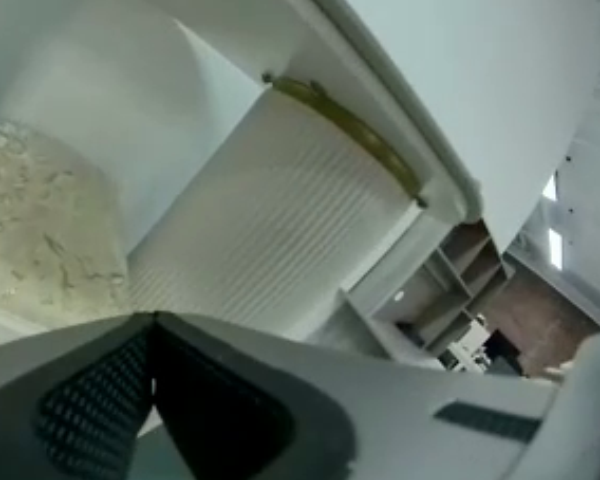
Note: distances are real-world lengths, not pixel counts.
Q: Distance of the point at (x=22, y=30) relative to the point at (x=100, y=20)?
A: 6.6 inches
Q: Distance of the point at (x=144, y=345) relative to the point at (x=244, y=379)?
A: 1.6 inches
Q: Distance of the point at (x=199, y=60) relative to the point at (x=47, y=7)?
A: 14.1 inches
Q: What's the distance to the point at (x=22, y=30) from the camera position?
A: 13.8 inches
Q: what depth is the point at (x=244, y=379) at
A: 3.2 inches
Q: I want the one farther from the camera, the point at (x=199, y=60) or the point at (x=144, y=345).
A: The point at (x=199, y=60)
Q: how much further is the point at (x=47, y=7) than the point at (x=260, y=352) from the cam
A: 10.7 inches
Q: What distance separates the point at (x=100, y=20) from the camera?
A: 17.6 inches
